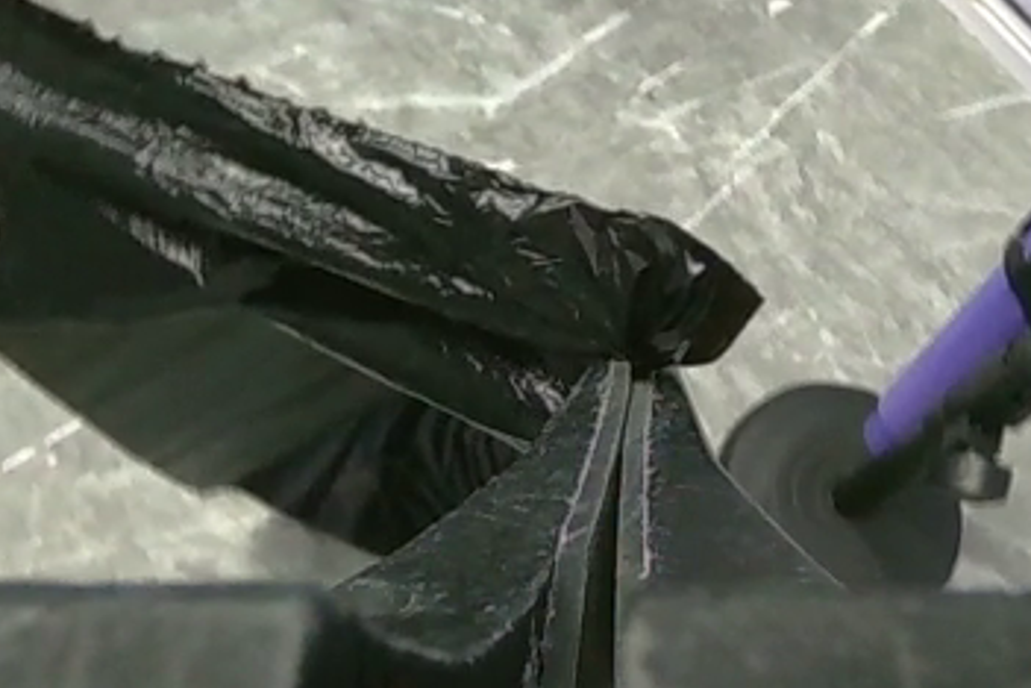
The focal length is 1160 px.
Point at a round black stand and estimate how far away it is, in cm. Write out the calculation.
Position in the image: (800, 442)
Edge pixels: (764, 403), (951, 569)
Size in pixels = √((951 - 764)² + (569 - 403)²) = 250 px
Real size ≈ 10.8 cm
Distance = focal length × real size / size in pixels = 1160 × 10.8 / 250 = 50.1 cm
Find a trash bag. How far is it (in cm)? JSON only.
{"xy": [289, 301], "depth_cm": 17.5}
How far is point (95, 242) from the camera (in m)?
0.17
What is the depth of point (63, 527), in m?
0.45
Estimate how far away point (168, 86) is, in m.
0.17
